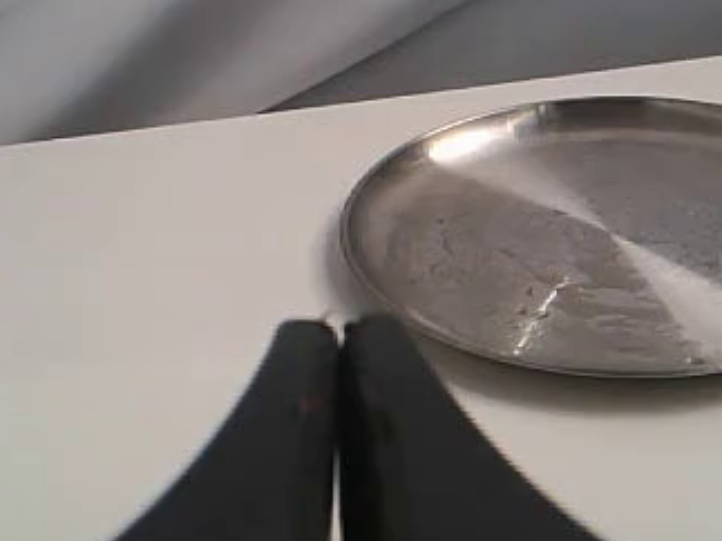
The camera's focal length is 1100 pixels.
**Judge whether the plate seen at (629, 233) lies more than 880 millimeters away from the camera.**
No.

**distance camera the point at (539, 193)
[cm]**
About 53.5 centimeters.

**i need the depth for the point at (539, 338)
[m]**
About 0.433 meters.

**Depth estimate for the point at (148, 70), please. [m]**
About 0.913 meters.

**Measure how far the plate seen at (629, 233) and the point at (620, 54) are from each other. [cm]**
About 56.8 centimeters.

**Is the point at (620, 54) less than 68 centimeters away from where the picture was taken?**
No.

